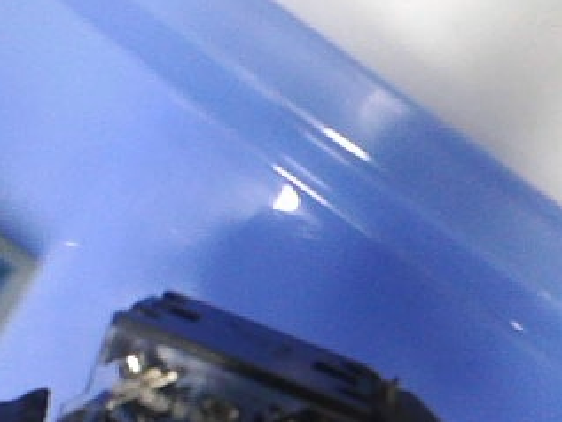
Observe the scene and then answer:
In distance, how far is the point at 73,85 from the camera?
18.8 cm

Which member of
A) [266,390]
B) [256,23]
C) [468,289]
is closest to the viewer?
[266,390]

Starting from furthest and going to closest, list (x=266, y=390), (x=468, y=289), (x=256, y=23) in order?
(x=468, y=289) → (x=256, y=23) → (x=266, y=390)

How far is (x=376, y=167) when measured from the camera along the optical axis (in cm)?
15.5

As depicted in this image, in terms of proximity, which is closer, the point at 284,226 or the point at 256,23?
the point at 256,23

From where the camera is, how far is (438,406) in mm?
185

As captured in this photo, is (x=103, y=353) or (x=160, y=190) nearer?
(x=103, y=353)

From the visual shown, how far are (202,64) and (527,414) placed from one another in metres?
0.097

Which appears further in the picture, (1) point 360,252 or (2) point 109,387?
(1) point 360,252

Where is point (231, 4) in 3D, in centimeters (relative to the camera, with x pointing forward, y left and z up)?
(15.4, 0.9, 3.6)

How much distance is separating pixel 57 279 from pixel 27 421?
8.4 cm

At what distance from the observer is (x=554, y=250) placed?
0.152 meters

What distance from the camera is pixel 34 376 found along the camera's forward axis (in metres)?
0.196

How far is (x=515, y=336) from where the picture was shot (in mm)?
180

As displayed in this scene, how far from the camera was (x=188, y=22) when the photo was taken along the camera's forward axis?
0.513ft

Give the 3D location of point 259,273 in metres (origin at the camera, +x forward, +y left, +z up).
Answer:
(0.187, 0.005, -0.014)

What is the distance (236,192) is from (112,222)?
29 mm

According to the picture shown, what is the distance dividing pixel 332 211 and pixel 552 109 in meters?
0.047

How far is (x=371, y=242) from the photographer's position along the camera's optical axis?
182 millimetres

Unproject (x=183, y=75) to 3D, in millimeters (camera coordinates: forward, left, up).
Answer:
(175, 20, 27)

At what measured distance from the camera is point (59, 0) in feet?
0.606

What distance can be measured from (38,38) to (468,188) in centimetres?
9.7
